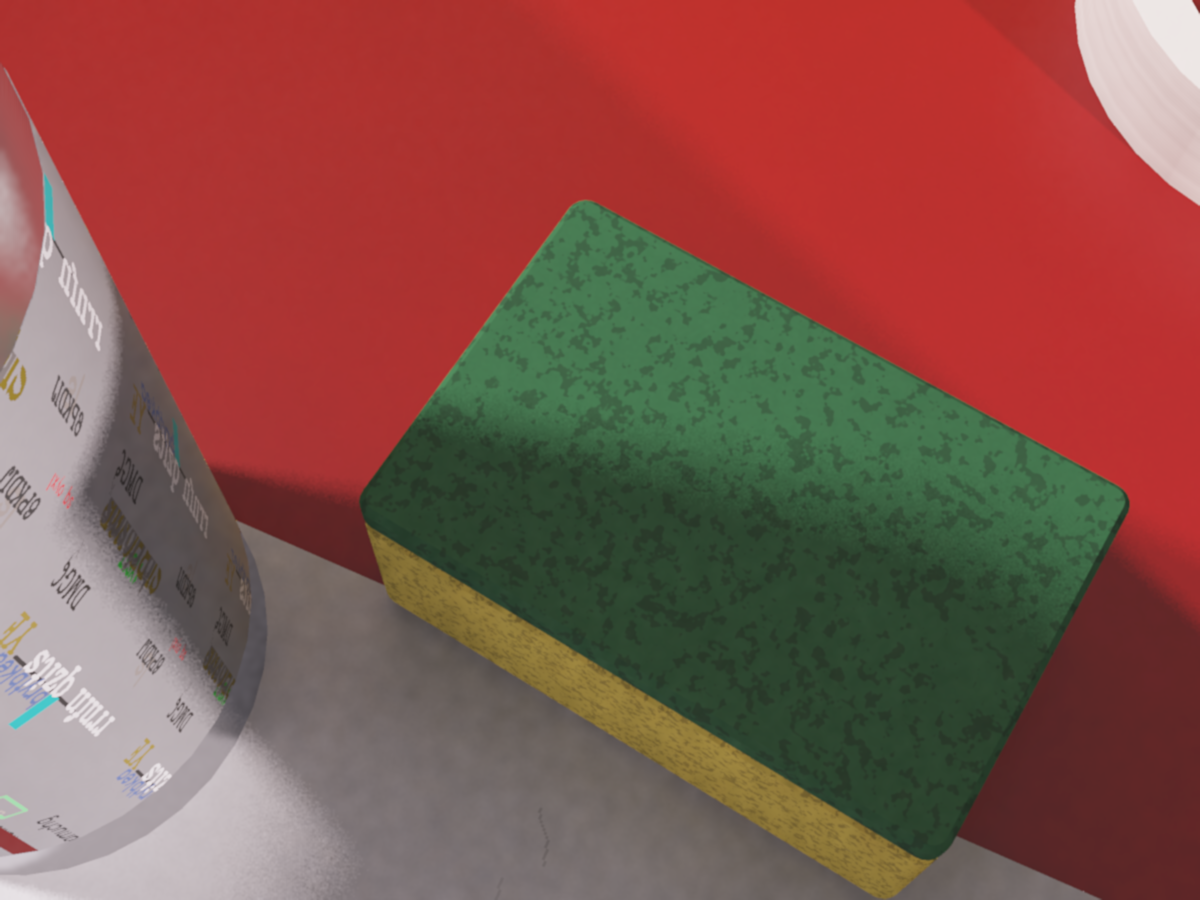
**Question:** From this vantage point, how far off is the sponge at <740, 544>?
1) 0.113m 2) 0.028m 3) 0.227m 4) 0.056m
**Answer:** 3)

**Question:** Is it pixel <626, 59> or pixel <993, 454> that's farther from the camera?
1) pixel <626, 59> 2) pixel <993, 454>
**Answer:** 1)

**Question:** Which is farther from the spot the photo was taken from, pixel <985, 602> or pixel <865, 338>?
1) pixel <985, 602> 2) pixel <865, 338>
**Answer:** 2)

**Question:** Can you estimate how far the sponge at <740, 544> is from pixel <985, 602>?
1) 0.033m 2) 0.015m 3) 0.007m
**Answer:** 1)

